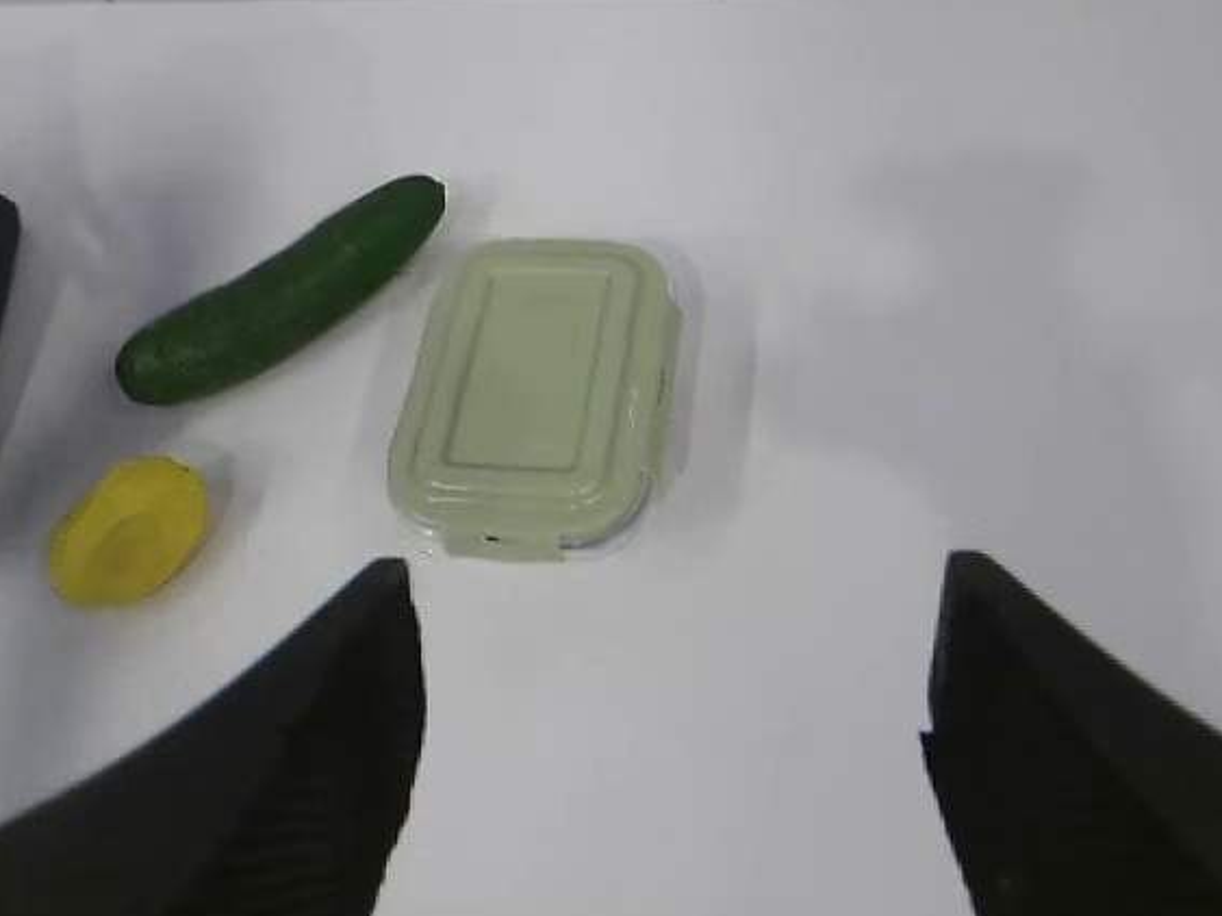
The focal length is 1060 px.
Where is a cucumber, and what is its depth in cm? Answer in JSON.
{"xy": [248, 324], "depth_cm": 48.4}
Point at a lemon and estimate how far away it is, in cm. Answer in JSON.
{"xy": [126, 537], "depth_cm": 43.5}
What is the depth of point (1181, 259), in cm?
50.0
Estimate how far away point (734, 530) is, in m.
0.451
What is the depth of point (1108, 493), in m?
0.444
